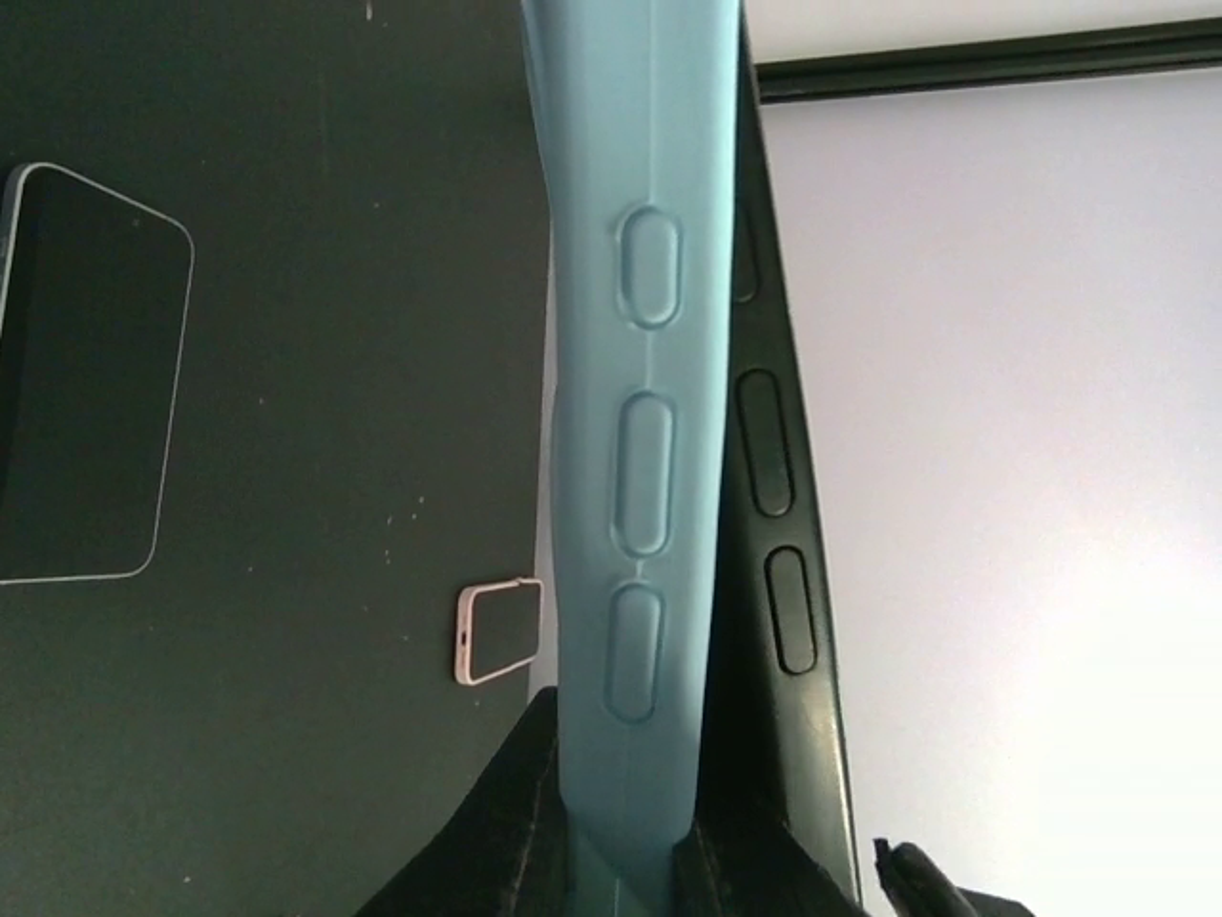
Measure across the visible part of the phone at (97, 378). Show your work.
Real span ~ 15.0 cm
Edges: (97, 184), (97, 577)
Apparent span = 577 - 184 = 393 px
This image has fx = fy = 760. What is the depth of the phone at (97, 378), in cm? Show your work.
Distance from the camera = focal length * real span / apparent span = 760 * 15.0 / 393 = 29.0 cm
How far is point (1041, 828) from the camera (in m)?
0.661
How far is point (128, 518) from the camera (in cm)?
30.2
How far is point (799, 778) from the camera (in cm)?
6.7
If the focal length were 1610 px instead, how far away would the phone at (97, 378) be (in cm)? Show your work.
Distance from the camera = focal length * real span / apparent span = 1610 * 15.0 / 393 = 61.5 cm
